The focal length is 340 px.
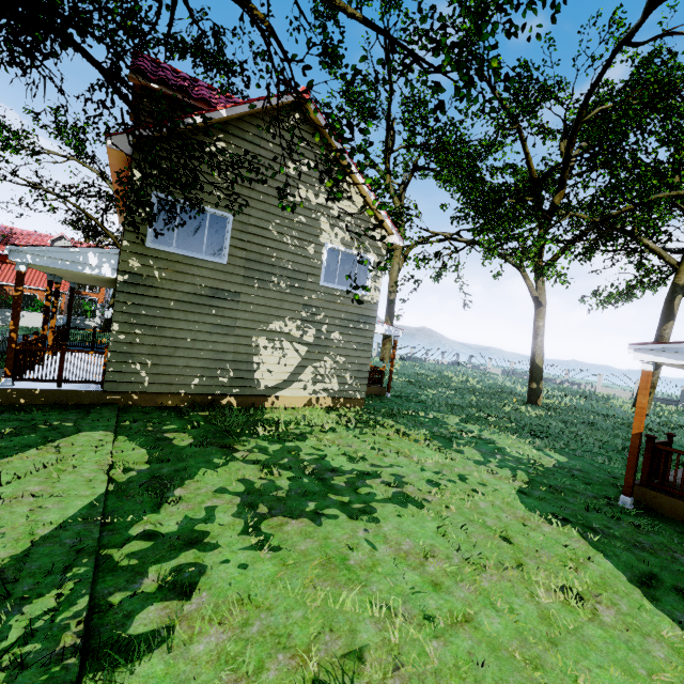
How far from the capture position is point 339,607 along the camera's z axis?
3.24 meters

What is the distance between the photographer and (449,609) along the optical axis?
341 centimetres

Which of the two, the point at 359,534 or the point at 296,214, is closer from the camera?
the point at 359,534

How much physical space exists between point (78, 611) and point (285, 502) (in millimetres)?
2620

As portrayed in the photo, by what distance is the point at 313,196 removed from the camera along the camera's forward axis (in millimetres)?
10875

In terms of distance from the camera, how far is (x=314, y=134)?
498 centimetres

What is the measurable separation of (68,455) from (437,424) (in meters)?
9.80

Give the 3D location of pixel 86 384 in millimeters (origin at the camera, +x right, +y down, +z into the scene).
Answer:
(-6613, 1091, 8836)

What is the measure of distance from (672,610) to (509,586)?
6.09 ft

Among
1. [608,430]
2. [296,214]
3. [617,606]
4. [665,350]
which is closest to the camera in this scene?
[617,606]

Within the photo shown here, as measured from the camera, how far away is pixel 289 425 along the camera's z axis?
29.6ft

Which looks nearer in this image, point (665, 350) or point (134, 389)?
point (665, 350)

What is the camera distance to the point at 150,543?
12.3 feet

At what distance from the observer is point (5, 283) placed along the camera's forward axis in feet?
110

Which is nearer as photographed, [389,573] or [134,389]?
[389,573]

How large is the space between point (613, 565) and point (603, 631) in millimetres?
1581

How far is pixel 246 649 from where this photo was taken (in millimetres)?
2701

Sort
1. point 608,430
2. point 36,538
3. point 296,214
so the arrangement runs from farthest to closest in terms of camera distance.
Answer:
point 608,430
point 296,214
point 36,538

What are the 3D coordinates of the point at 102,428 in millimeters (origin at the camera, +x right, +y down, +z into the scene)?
(-4842, 1736, 6902)

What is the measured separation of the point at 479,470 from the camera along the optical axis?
7594 mm

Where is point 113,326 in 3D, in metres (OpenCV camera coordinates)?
(-5.63, -0.38, 8.45)

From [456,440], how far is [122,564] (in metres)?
8.51

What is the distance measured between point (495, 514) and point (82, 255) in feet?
33.3
